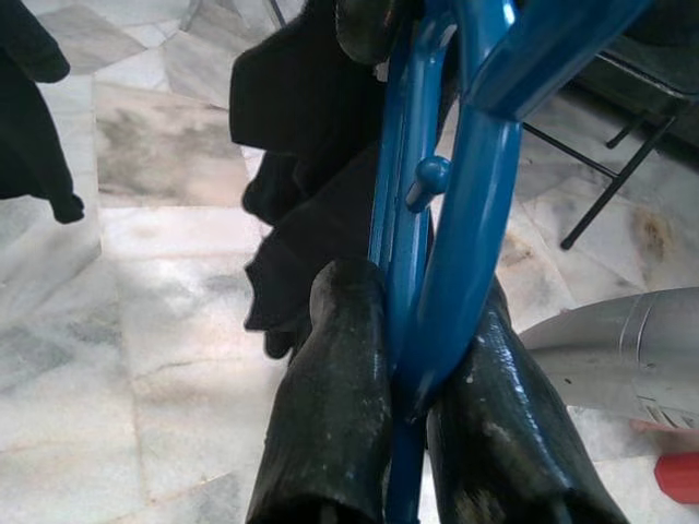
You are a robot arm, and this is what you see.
Seen from the camera, point (178, 209) lies at a depth of 909mm.
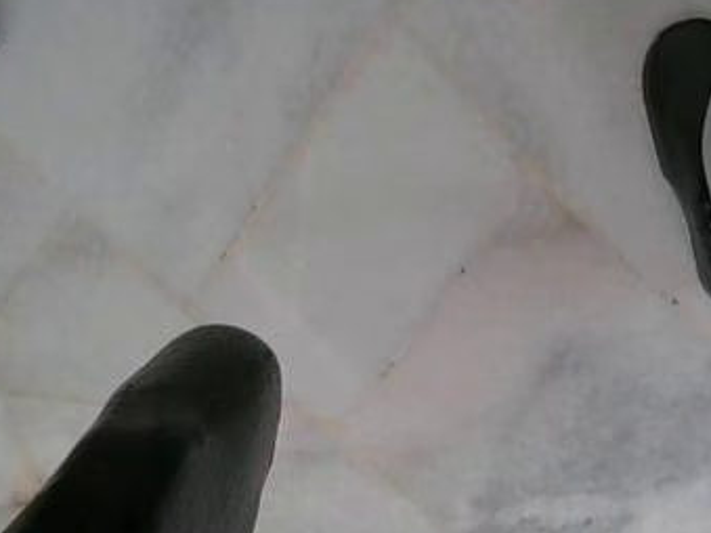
Seen from the camera, point (550, 55) lies at a depth of 546mm.
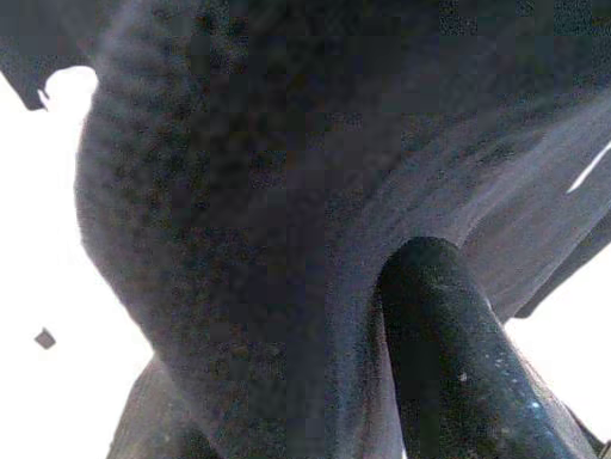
Seen from the camera, point (76, 392) lies at a depth of 777mm.
